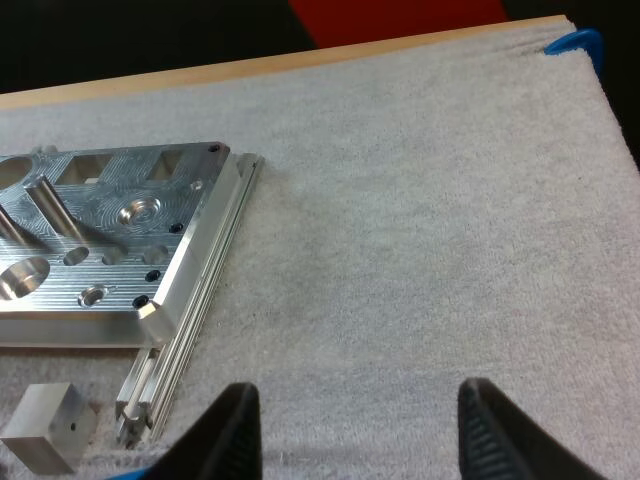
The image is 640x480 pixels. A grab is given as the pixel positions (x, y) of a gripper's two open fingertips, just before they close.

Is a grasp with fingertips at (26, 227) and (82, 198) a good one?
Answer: Yes

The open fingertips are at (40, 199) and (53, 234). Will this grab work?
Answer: Yes

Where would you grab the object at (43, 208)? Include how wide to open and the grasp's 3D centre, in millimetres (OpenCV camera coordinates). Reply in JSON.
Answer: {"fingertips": [[13, 232], [94, 193]], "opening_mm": 63, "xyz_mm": [-202, -28, 453]}

